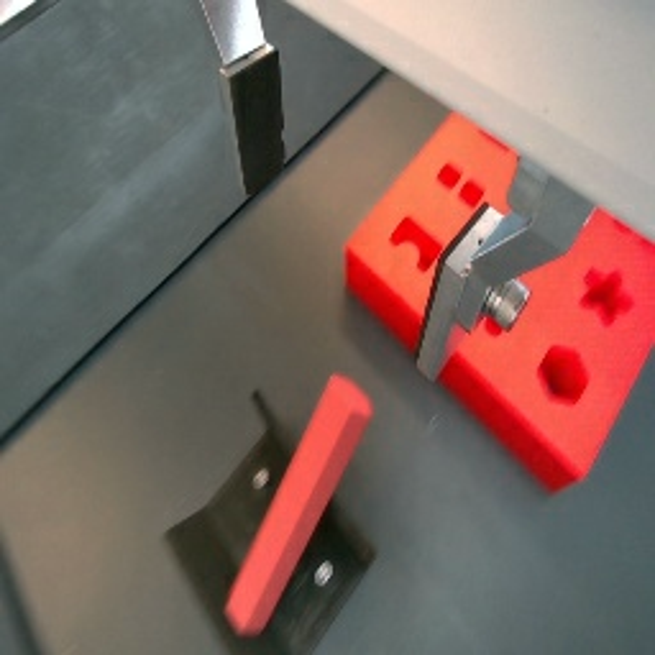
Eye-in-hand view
Between the spot at pixel x=584, y=392 and the spot at pixel x=231, y=88, how far is it in centimetres? Use a full sentence.
The spot at pixel x=584, y=392 lies at a distance from the spot at pixel x=231, y=88 of about 30.0 centimetres.

Between the spot at pixel x=182, y=536 and the spot at pixel x=236, y=216, how far is it in centimetres? Use a full sentence.
The spot at pixel x=182, y=536 lies at a distance from the spot at pixel x=236, y=216 of about 25.3 centimetres.

Between the spot at pixel x=241, y=57 and the spot at pixel x=548, y=287, how far is it in centimetres? Use a full sentence.
The spot at pixel x=241, y=57 lies at a distance from the spot at pixel x=548, y=287 of about 29.6 centimetres.

Is the spot at pixel x=548, y=287 less than 20 centimetres away from where the picture was taken? Return a boolean.
false

Of the spot at pixel x=236, y=216 and the spot at pixel x=190, y=418, which sits deeper in the scene? Use a full sentence.
Of the two, the spot at pixel x=236, y=216 and the spot at pixel x=190, y=418, the farther is the spot at pixel x=236, y=216.

From this vantage point, how far off is the spot at pixel x=231, y=88 in centimetres? Use a full sentence.
The camera sees the spot at pixel x=231, y=88 at a depth of 13.6 centimetres.

What depth does the camera see the spot at pixel x=182, y=536 at in centimetres? Use a full sentence.
The spot at pixel x=182, y=536 has a depth from the camera of 30.4 centimetres.

What distance separates the spot at pixel x=241, y=57 from the camera in centimetres? Use a full sentence.
From the viewpoint of this photo, the spot at pixel x=241, y=57 is 13.7 centimetres away.

